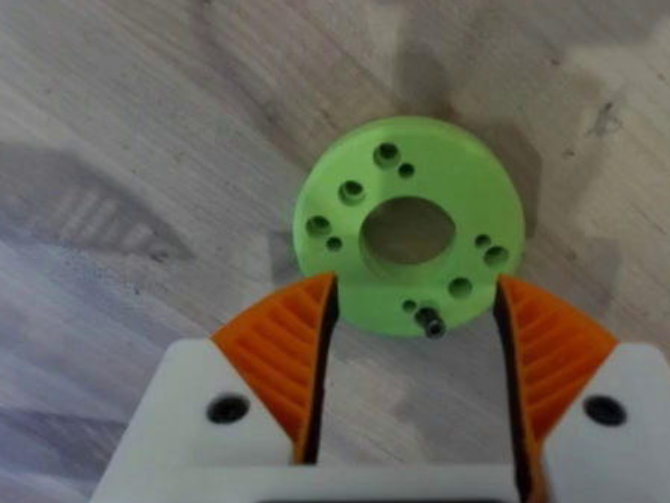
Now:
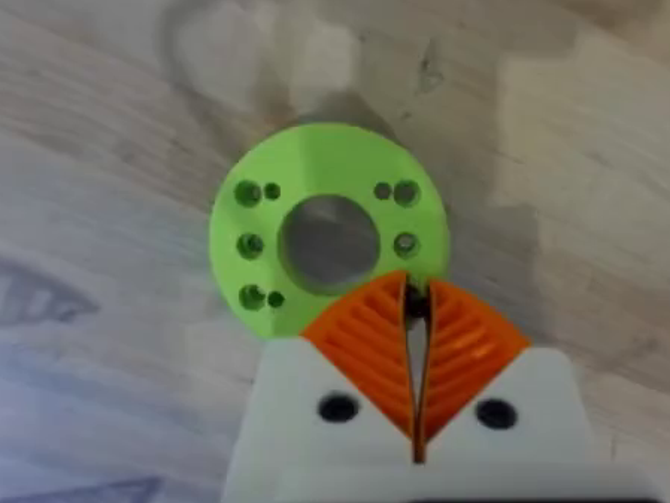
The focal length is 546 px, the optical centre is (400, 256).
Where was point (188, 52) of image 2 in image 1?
[372, 27]
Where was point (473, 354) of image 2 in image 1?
moved
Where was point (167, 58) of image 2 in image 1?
[349, 27]
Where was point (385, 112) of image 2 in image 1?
[549, 144]
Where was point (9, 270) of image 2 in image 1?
[115, 195]
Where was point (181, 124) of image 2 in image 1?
[339, 98]
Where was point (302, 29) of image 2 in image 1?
[497, 35]
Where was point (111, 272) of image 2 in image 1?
[217, 225]
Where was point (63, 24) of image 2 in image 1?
out of view
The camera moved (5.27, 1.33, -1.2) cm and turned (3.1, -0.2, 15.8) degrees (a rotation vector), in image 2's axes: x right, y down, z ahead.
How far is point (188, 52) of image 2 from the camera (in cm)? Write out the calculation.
Match in image 1: (372, 27)
Lens distortion: small
With the camera's turn undone = (372, 27) rotated by (-3.1, 0.2, -15.8) degrees = (318, 76)
Disparity in x = 318 - 188 = 130 px
Pixels from centre = 318 - 400 = -82 px
Depth = (focal length * move right - pixels from centre * move ahead) / disparity = (546 * 5.27 - (-82) * (-1.2)) / 130 = (2877.42 - 98.4) / 130 = 2779.02 / 130 = 21.4 cm
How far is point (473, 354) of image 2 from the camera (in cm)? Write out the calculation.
Match in image 1: it moved, so can't triangulate
Depth: about 15.9 cm
